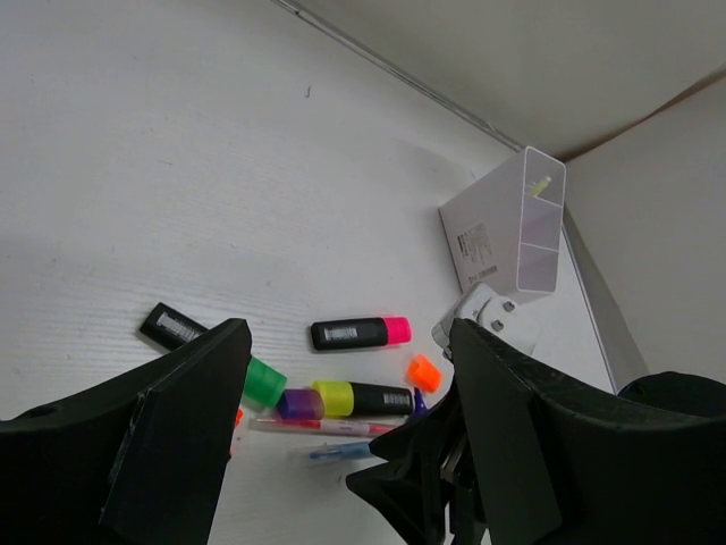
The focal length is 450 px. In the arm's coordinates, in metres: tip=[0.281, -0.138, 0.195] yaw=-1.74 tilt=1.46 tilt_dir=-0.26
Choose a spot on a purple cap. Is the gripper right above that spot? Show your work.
Purple cap: at (298, 403)
Going straight down, the gripper lands at: (170, 426)
Error right in the picture ≈ 0.081 m
Error up in the picture ≈ 0.025 m
Picture right, in the arm's axes = (cos(yaw), sin(yaw)) = (cos(-1.74), sin(-1.74)) = (-0.168, -0.986)
Picture up, in the arm's axes = (-sin(yaw), cos(yaw)) = (0.986, -0.168)
Move = error right × picture right + error up × picture up = 0.081 × (-0.168, -0.986) + 0.025 × (0.986, -0.168) = (0.011, -0.084) m
New position = tip + move = (0.281, -0.138) + (0.011, -0.084) = (0.292, -0.222) m
Distance to move = √(0.011² + (-0.084)²) = 0.085 m
Lined up (within 0.02 m)? 0.085 ≥ 0.02, so no
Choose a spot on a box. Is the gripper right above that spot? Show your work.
Box: at (503, 224)
Going straight down, the gripper lands at: (170, 426)
Error right in the picture ≈ 0.282 m
Error up in the picture ≈ 0.242 m
Picture right, in the arm's axes = (cos(yaw), sin(yaw)) = (cos(-1.74), sin(-1.74)) = (-0.168, -0.986)
Picture up, in the arm's axes = (-sin(yaw), cos(yaw)) = (0.986, -0.168)
Move = error right × picture right + error up × picture up = 0.282 × (-0.168, -0.986) + 0.242 × (0.986, -0.168) = (0.191, -0.319) m
New position = tip + move = (0.281, -0.138) + (0.191, -0.319) = (0.472, -0.457) m
Distance to move = √(0.191² + (-0.319)²) = 0.372 m
Lined up (within 0.02 m)? 0.372 ≥ 0.02, so no
